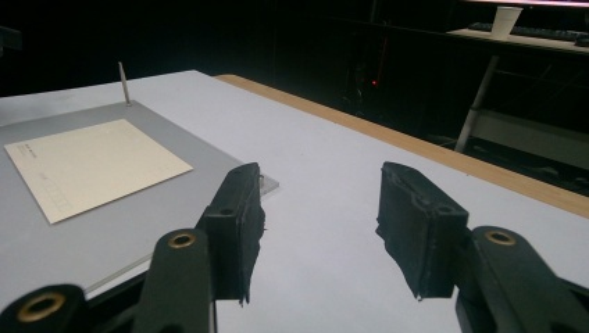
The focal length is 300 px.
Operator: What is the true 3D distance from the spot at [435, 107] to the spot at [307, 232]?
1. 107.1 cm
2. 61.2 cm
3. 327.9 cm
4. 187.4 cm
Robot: 4. 187.4 cm
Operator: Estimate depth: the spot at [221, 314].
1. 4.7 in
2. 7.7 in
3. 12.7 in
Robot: 2. 7.7 in
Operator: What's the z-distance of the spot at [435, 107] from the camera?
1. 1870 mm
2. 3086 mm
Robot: 1. 1870 mm
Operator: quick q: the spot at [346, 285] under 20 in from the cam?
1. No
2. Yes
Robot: 2. Yes
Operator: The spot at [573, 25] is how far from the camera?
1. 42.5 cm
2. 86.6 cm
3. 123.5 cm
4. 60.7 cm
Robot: 3. 123.5 cm
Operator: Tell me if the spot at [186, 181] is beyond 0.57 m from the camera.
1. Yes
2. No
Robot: 2. No
